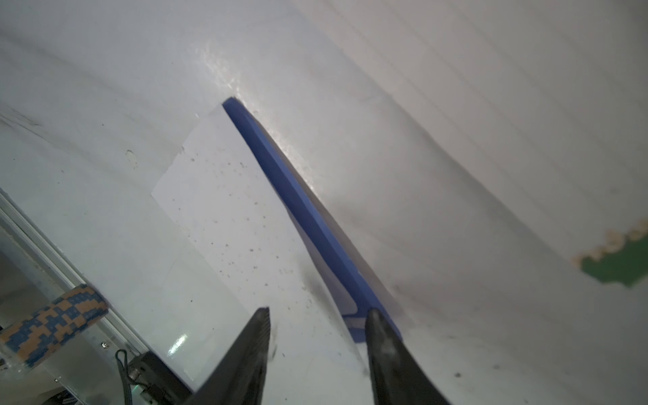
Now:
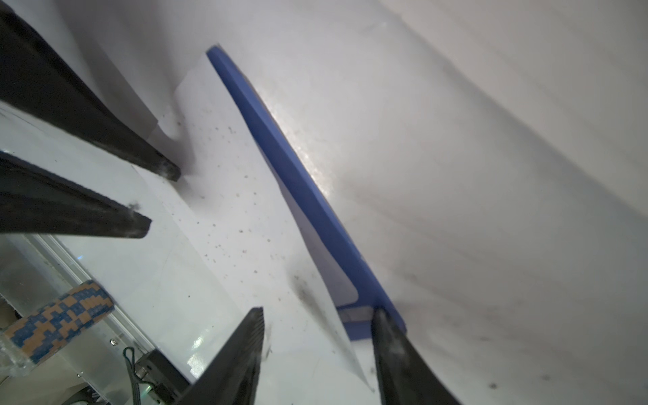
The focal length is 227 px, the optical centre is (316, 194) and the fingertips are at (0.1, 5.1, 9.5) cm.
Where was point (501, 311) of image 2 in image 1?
[463, 315]
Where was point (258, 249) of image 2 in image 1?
[266, 264]
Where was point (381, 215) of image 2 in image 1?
[372, 237]
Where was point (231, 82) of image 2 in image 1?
[245, 126]
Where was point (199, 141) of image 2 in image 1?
[212, 174]
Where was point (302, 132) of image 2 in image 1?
[309, 169]
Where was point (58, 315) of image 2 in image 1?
[53, 319]
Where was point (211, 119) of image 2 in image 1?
[224, 156]
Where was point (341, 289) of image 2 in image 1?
[342, 301]
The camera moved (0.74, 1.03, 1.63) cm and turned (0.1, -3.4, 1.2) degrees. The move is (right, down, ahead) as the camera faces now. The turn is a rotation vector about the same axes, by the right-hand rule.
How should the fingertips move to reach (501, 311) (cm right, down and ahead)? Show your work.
Match in image 1: (463, 315)
Lens distortion: small
Corrected for the turn = (463, 315) rotated by (-0.1, 3.4, -1.2) degrees = (486, 317)
Disparity in x = 486 - 501 = -15 px
Pixels from centre = 486 - 316 = 170 px
Depth = (focal length * move right - pixels from centre * move ahead) / disparity = (227 * 0.74 - 170 * 1.63) / (-15) = (167.98 - 277.1) / (-15) = -109.12 / (-15) = 7.3 cm
Right of the camera ≈ 6.0 cm
Down from the camera ≈ 3.5 cm
From the fingertips = (right, down, depth) - fingertips = (6.0, 3.5, 7.3) - (0.1, 5.1, 9.5) = (5.9, -1.6, -2.2) cm
Would the fingertips close on that exact spot? no
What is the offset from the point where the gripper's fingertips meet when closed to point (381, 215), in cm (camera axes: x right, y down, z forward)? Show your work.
Match in image 1: (372, 237)
Lens distortion: small
Corrected for the turn = (372, 237) rotated by (-0.1, 3.4, -1.2) degrees = (387, 237)
Disparity in y = 237 - 215 = 22 px
Pixels from centre = 237 - 194 = 43 px
Depth = (focal length * move down - pixels from centre * move ahead) / disparity = (227 * 1.03 - 43 * 1.63) / 22 = (233.81 - 70.09) / 22 = 163.72 / 22 = 7.4 cm
Right of the camera = (x - centre x) * depth / focal length = (381 - 316) * 7.4 / 227 = 2.1 cm
Down from the camera = (y - centre y) * depth / focal length = (215 - 194) * 7.4 / 227 = 0.7 cm
From the fingertips = (right, down, depth) - fingertips = (2.1, 0.7, 7.4) - (0.1, 5.1, 9.5) = (2.0, -4.4, -2.1) cm
Would the fingertips close on that exact spot? no
